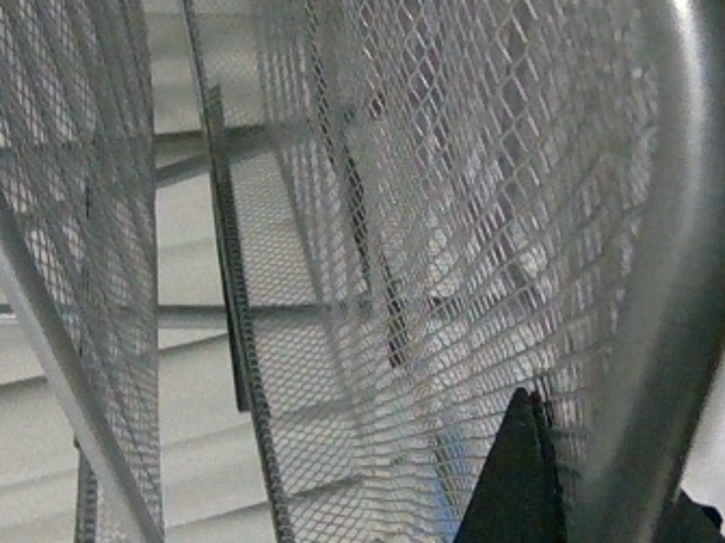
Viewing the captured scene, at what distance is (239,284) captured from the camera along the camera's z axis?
35.1 cm

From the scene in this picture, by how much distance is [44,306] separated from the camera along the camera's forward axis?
0.450 ft

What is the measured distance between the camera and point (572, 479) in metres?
0.079

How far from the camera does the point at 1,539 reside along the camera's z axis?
68.1 centimetres

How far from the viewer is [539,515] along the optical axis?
73 millimetres

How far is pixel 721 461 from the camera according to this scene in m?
0.239

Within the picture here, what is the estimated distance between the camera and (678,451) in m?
0.070

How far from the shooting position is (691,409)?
2.70 inches

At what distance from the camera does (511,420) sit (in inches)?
3.43
